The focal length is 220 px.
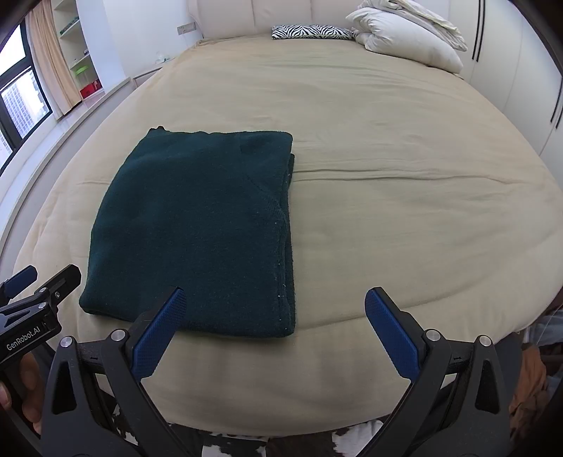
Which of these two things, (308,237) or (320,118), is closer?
(308,237)

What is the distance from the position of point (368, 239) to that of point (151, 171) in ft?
0.858

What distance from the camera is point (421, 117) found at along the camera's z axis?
0.364 metres

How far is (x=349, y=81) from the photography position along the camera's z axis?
18.59 inches

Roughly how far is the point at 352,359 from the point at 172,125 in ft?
1.590

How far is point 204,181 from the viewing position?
220 millimetres

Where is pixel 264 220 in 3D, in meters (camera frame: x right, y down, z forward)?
(-0.009, -0.005, 0.182)

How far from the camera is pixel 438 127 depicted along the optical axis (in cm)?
34.4

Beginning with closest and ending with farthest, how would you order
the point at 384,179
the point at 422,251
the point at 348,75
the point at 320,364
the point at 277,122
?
the point at 320,364
the point at 422,251
the point at 384,179
the point at 277,122
the point at 348,75

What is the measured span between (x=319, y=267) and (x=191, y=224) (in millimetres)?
126

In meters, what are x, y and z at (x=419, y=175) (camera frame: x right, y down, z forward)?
(0.211, -0.075, 0.262)

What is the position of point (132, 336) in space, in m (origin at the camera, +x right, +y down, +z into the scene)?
(-0.056, 0.043, 0.063)

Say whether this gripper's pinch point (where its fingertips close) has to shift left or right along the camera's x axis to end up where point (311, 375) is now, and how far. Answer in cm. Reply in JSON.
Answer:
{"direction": "right", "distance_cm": 2.8}

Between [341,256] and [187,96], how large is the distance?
559 millimetres

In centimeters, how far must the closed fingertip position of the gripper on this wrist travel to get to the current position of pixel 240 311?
4.1

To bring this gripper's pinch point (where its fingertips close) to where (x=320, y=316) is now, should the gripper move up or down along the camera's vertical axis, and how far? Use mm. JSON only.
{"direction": "down", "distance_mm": 42}

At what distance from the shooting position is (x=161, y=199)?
0.683ft

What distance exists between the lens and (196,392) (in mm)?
137

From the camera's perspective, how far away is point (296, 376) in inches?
5.71

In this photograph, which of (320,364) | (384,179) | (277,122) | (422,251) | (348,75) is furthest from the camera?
(348,75)

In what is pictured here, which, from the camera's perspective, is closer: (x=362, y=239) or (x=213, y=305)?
(x=213, y=305)

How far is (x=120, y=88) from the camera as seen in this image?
114.7 centimetres

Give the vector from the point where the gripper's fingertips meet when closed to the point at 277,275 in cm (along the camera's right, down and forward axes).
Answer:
(0.0, -0.1, 2.8)

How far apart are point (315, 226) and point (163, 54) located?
7.184ft

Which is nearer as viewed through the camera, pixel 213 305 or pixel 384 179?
pixel 213 305

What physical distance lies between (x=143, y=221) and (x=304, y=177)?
7.69 inches

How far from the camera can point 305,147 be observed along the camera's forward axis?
11.87 inches
